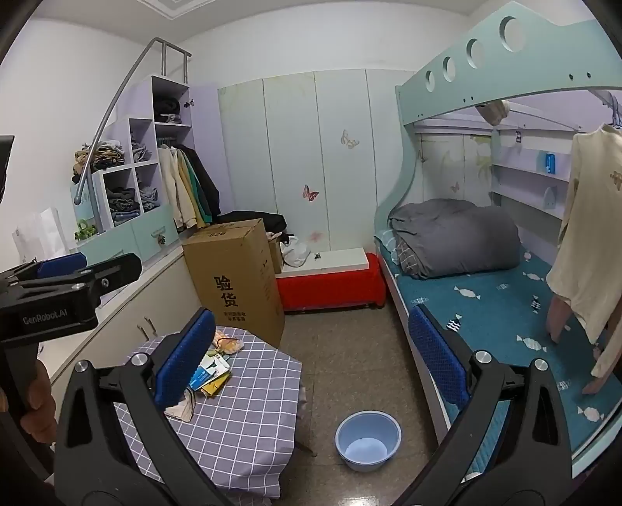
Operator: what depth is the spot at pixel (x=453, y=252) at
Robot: The camera is 1.208 meters from the spot at pixel (x=453, y=252).
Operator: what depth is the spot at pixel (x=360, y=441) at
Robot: The camera is 0.783 meters from the spot at pixel (x=360, y=441).
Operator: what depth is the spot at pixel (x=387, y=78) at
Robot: The camera is 1.480 meters from the spot at pixel (x=387, y=78).
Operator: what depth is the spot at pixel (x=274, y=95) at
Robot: The camera is 1.589 meters from the spot at pixel (x=274, y=95).
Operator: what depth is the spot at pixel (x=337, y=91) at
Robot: The camera is 1.557 meters from the spot at pixel (x=337, y=91).
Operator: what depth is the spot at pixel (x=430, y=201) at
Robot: The camera is 1.698 meters from the spot at pixel (x=430, y=201).
